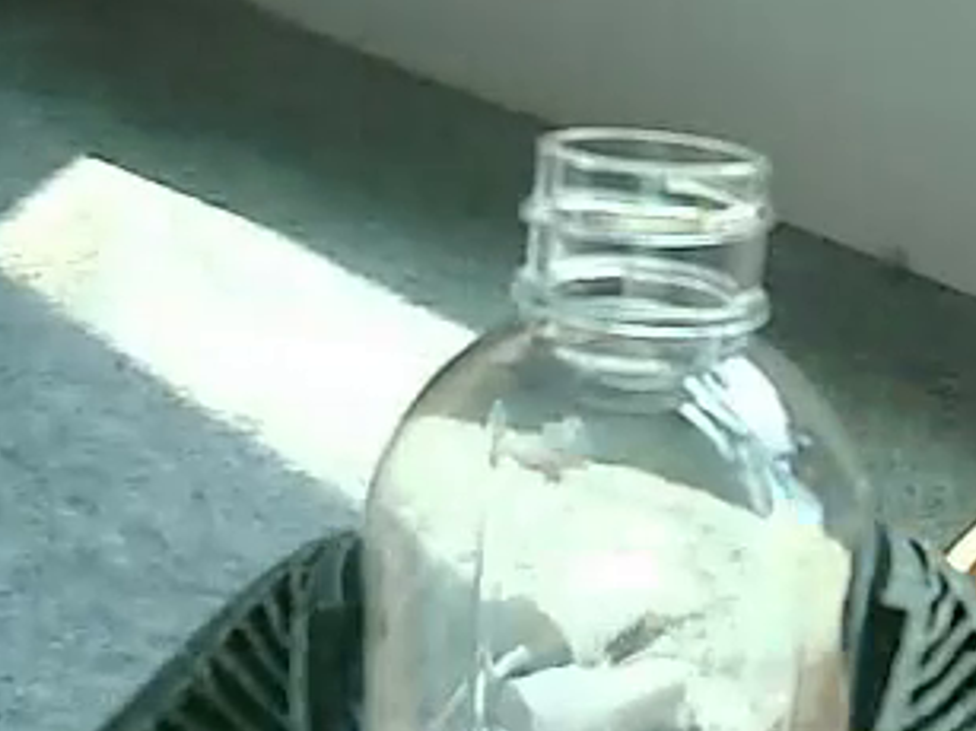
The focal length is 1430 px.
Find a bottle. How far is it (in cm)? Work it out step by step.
Location: (615, 510)
Edges: (366, 581), (841, 618)
Span in pixels = √((841 − 366)² + (618 − 581)²) = 476 px
Physical span ≈ 3.8 cm
Depth = focal length × physical span ÷ span in pixels = 1430 × 3.8 ÷ 476 = 11.4 cm
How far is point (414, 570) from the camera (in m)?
0.114
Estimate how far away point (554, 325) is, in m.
0.112
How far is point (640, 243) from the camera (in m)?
0.107
